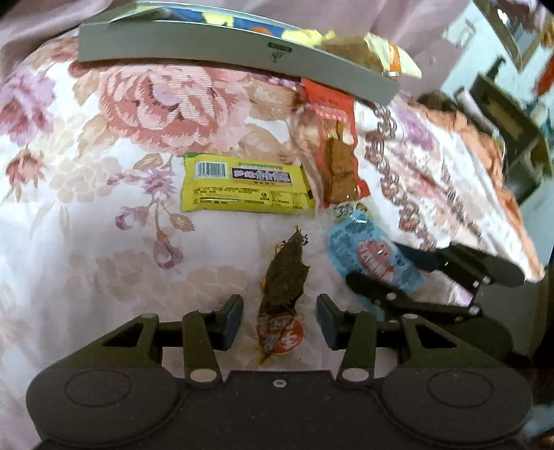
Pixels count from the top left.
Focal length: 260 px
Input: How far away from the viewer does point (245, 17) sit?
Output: 321 mm.
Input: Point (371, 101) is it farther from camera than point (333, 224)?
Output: Yes.
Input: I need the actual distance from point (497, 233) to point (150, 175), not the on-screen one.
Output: 535 mm.
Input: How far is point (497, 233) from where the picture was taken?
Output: 353 mm.
